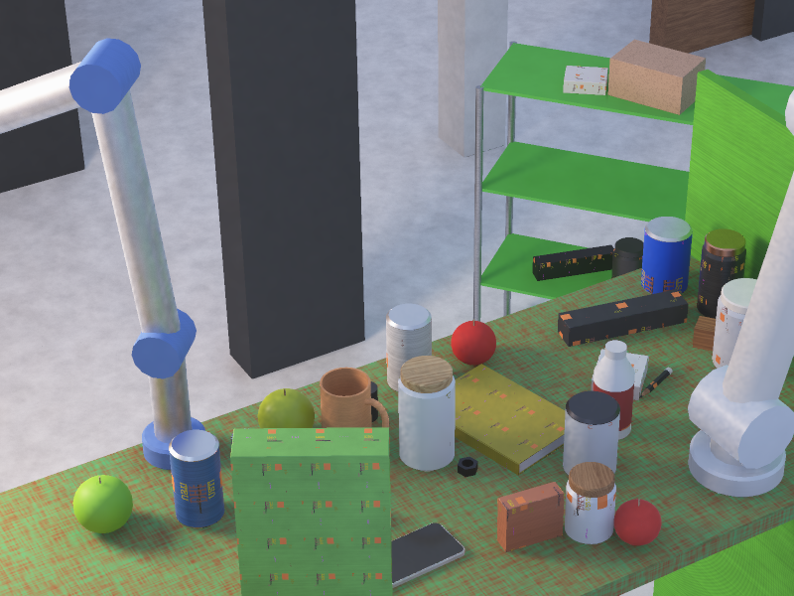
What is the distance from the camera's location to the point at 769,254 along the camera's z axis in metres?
2.404

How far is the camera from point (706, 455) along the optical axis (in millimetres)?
2537

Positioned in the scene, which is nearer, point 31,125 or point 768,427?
point 768,427

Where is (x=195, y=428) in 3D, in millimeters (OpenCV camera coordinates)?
(-284, 184, 2603)

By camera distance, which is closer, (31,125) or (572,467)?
(572,467)

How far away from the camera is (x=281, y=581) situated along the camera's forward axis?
224.9cm

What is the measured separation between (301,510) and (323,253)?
6.800 ft

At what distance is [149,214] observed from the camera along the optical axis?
7.827 feet

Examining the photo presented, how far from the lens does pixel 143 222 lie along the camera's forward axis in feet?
7.820

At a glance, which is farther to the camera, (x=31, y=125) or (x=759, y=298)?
(x=31, y=125)

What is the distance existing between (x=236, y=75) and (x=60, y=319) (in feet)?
3.164

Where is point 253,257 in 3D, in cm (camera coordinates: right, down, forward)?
(-32.0, -9.0, 413.0)

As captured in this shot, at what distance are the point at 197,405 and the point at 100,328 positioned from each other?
0.411 meters

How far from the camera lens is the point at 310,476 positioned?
7.079 ft

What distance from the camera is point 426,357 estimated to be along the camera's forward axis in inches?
100.05

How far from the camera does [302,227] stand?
4160mm

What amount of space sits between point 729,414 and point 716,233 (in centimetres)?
44.3
